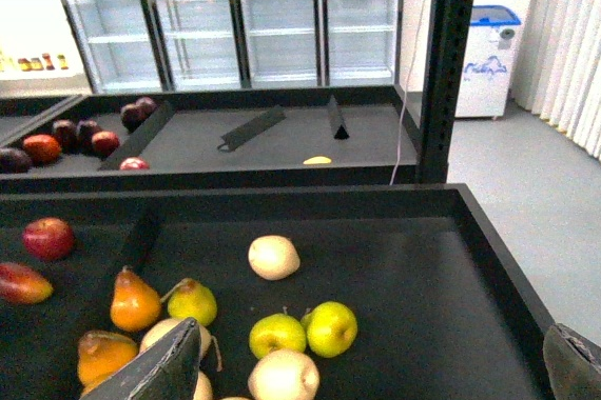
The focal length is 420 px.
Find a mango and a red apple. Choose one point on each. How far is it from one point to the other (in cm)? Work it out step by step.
Mango: at (21, 282), depth ≈ 65.4 cm
Red apple: at (47, 238), depth ≈ 74.6 cm
Gap in the image plane ≈ 7.4 cm
Depth gap = 74.6 − 65.4 = 9.2 cm
Straight-line distance = √(gap in the image plane² + depth gap²) = √(7.4² + 9.2²) = 11.8 cm
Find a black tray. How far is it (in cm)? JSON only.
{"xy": [496, 300], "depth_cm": 69.3}
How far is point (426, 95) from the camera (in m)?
0.755
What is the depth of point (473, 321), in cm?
65.8
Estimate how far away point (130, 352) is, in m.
0.551
